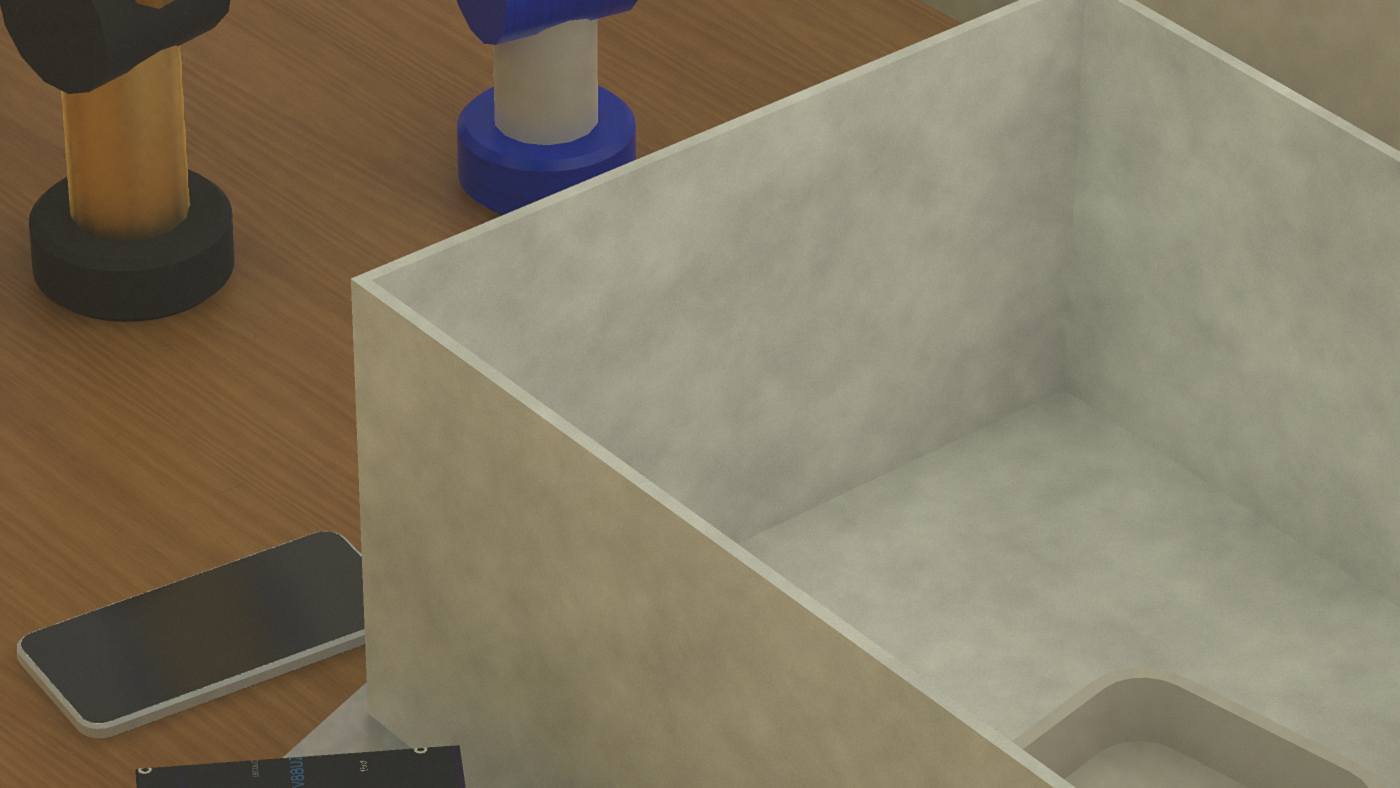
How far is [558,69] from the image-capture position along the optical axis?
8.289ft

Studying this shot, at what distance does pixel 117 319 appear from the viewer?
8.126 feet

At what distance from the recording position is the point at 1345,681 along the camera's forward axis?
2246 millimetres

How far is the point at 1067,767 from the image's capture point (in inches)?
85.73

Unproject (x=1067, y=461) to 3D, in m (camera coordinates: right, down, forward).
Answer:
(0.167, 0.031, 2.381)

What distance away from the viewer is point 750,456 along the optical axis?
2.31 meters

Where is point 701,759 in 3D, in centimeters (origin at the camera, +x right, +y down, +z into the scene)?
(0.1, 14.1, 202.2)

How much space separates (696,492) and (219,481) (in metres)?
0.23

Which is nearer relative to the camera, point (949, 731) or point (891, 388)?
point (949, 731)

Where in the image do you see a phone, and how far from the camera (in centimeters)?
(201, 636), 226.2 centimeters

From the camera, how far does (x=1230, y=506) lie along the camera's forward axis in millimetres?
2353

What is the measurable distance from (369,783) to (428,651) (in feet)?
0.33

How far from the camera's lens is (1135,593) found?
2.30 m

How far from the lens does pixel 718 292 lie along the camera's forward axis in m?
2.24

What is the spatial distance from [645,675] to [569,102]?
566 mm

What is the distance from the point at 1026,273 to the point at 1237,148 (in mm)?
146

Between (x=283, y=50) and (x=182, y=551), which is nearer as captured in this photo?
(x=182, y=551)

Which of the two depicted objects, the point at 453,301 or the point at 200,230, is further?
the point at 200,230
